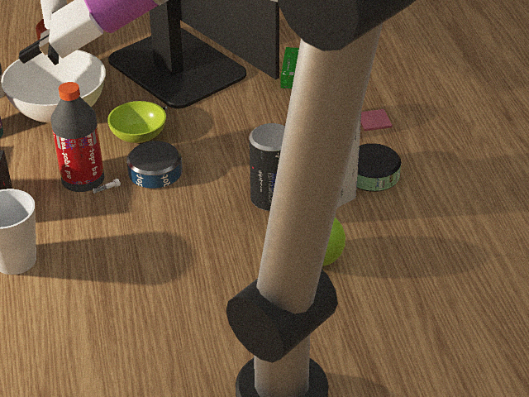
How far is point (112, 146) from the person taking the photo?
5.498 feet

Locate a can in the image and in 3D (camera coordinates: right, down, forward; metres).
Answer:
(154, 165), at (-0.169, -0.052, 1.582)

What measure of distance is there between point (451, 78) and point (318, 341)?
670mm

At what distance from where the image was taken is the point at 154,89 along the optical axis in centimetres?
178.3

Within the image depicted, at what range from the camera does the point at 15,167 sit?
1636 millimetres

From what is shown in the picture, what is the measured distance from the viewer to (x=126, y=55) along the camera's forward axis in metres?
1.870

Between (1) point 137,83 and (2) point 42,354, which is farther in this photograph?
(1) point 137,83

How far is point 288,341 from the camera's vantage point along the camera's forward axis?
112.0cm

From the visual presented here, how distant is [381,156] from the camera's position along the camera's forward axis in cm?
159.3

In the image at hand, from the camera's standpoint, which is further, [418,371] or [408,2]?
[418,371]

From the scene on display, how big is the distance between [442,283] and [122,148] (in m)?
0.572

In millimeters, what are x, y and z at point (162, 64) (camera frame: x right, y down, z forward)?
(-181, -237, 1825)

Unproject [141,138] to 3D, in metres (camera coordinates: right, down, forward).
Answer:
(-0.197, -0.096, 1.651)

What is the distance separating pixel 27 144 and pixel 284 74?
0.452 m

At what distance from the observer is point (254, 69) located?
6.065 feet

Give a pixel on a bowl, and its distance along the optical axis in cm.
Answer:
[137, 121], 171.9 cm

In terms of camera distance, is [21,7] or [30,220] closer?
[30,220]

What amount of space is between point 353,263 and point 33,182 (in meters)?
0.523

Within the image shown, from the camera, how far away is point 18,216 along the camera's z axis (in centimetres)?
146.1
